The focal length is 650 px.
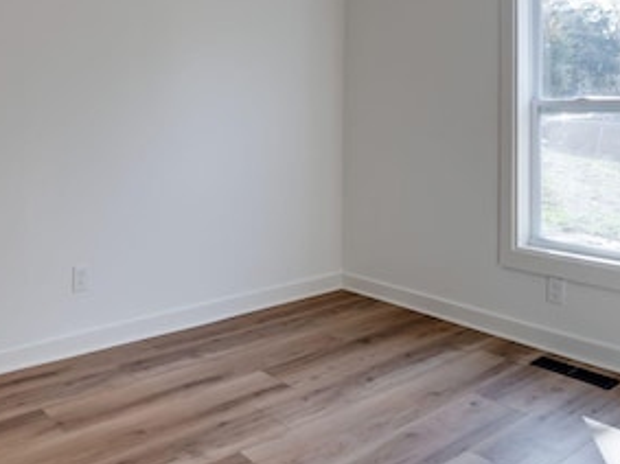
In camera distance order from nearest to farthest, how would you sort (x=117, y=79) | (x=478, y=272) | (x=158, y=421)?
(x=158, y=421), (x=117, y=79), (x=478, y=272)

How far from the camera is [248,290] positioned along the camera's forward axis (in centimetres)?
389

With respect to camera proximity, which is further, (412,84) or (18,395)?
(412,84)

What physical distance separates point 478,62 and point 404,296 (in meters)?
1.43

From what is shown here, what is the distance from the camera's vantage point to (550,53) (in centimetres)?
338

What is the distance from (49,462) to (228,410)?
724 mm

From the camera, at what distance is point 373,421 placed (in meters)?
2.67

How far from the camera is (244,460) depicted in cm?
234

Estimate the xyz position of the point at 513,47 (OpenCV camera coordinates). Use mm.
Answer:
(1006, -945, 3351)

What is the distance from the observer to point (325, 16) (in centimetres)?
403

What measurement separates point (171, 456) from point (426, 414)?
1.01 m

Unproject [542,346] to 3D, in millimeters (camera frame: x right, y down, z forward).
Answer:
(1104, 533, 3503)

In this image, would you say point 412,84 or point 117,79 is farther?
point 412,84

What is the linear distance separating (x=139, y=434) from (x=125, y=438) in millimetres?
54

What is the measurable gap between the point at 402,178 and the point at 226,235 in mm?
1106

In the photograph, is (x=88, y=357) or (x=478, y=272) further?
(x=478, y=272)

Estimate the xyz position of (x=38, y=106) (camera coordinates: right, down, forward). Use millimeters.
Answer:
(-1252, -575, 2800)

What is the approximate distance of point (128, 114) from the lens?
3.14 metres

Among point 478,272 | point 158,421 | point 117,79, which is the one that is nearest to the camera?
point 158,421

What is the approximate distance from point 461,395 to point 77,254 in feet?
5.96

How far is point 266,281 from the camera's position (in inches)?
157

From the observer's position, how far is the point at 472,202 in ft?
12.1

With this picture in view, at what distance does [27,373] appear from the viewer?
289 cm
